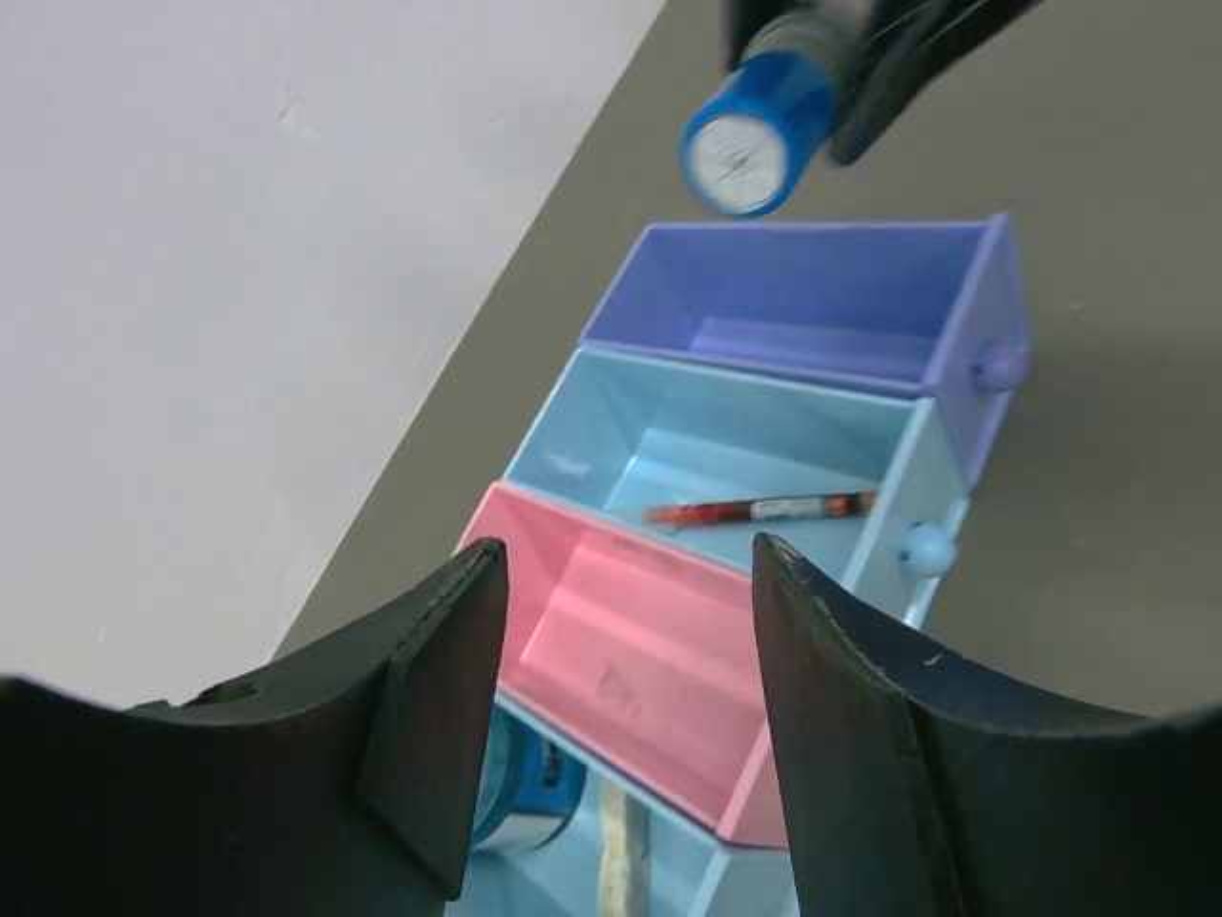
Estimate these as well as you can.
Actual length of the blue cap near <770, 115>, please. No need to be exact.
Answer:
4 cm.
the blue cap near <770, 115> broader than 5 cm
(Y/N)
Answer:
N.
From the camera's point of view, which is nearer: the blue cap near <770, 115> or the light blue bin near <634, 434>?
Answer:
The blue cap.
Depth reading at the pink bin near <631, 631>? No need to be exact.
Answer:
35 cm.
Estimate the true distance between the light blue bin near <634, 434> and the pink bin near <631, 631>. No need to be exact.
Answer:
10 cm.
